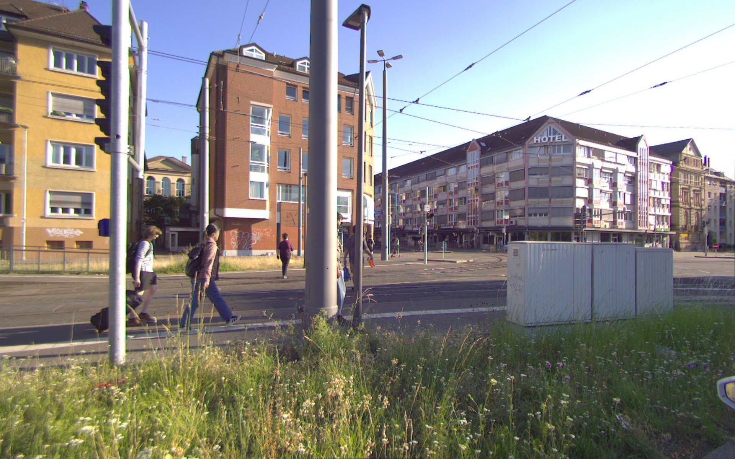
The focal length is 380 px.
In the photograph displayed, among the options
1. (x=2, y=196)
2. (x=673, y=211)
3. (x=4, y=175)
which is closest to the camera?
(x=4, y=175)

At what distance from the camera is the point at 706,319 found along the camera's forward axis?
17.1ft

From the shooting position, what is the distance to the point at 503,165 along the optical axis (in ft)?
204

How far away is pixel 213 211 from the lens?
3277 centimetres

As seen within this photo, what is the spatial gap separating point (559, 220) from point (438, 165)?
28278 millimetres

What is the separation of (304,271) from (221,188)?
31479mm

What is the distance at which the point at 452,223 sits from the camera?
73767mm

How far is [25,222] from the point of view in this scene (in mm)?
25539

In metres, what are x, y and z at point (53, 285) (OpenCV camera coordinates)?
(-8.83, 1.41, 10.49)

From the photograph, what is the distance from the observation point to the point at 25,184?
2558 cm

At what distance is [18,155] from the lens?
2541 cm

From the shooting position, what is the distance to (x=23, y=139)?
25.4m

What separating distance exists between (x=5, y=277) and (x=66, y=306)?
5916mm

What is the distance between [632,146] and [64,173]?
77611mm

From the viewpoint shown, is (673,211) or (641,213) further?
(673,211)

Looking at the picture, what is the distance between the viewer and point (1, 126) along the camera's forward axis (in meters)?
25.2

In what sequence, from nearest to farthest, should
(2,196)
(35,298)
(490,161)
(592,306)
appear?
(592,306)
(35,298)
(2,196)
(490,161)

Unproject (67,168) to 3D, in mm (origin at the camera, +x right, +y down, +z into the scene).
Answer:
(-21438, -4298, 26642)

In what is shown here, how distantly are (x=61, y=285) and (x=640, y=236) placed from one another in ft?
261

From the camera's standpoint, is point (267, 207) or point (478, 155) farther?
point (478, 155)

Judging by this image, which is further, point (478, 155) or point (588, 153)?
point (478, 155)

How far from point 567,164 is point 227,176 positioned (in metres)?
48.3

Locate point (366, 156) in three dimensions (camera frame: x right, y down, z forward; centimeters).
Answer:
(-46, -830, 4278)
